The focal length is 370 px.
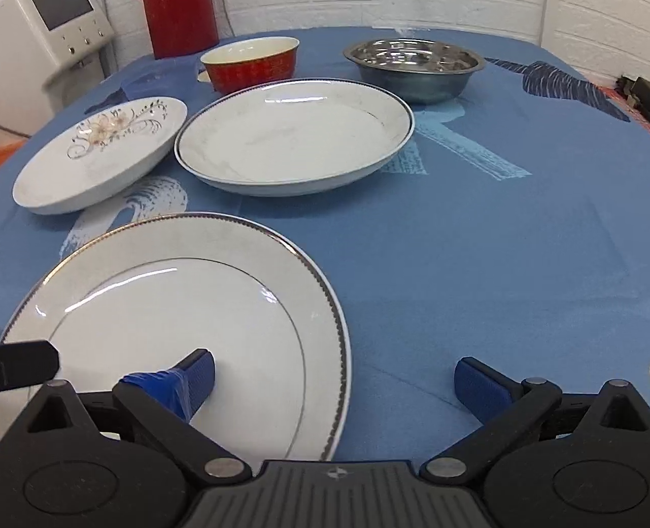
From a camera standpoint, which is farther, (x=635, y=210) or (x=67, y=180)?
(x=67, y=180)

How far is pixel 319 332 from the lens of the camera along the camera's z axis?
0.482 ft

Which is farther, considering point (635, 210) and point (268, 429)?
point (635, 210)

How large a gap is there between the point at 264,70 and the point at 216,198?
6.57 inches

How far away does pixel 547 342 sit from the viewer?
0.522 ft

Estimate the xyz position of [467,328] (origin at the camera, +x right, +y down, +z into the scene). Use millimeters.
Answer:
(68, 31, 170)

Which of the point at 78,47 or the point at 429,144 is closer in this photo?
the point at 429,144

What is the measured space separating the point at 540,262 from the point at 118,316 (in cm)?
23.3

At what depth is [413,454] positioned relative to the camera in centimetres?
13.2

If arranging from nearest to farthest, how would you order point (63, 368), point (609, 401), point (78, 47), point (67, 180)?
point (609, 401)
point (63, 368)
point (67, 180)
point (78, 47)

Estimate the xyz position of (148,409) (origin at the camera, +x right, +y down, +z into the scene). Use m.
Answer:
(-0.039, 0.032, 0.072)

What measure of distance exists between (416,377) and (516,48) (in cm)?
69.0

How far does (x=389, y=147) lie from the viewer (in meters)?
0.256

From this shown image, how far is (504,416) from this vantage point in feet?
0.231

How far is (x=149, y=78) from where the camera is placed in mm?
415

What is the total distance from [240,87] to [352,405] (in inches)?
12.86

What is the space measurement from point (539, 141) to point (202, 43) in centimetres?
63.0

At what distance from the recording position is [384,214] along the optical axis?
0.231 meters

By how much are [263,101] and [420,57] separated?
0.190 meters

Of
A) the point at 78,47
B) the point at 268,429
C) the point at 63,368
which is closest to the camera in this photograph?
the point at 268,429

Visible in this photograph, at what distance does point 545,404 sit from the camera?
0.073 metres

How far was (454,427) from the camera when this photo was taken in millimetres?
138

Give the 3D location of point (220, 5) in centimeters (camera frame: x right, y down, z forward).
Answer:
(-22.7, -54.8, 64.6)
